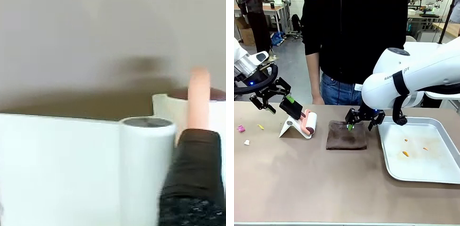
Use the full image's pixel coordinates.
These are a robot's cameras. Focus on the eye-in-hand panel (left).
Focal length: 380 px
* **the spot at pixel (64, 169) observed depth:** 8in.
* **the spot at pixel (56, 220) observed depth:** 8in.
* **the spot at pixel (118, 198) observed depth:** 7in.
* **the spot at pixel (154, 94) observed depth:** 11in.
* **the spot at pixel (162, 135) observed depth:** 6in.
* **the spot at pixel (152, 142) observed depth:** 6in.
